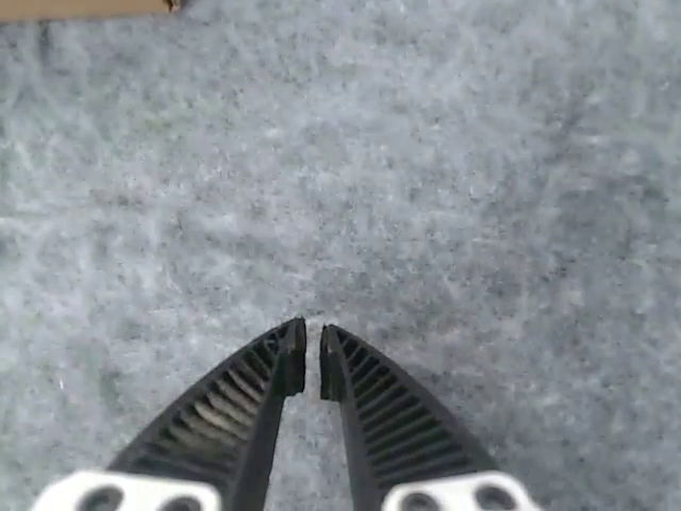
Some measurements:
Between pixel (17, 190) and pixel (261, 398), the greater distance from the camera belongs to pixel (17, 190).
In the real scene, pixel (261, 398) and pixel (459, 117) are separated by 0.100 m, point to point.
The depth of pixel (97, 86) is 0.152 m.
The estimated depth of pixel (478, 144) from the camera is 0.145 m.
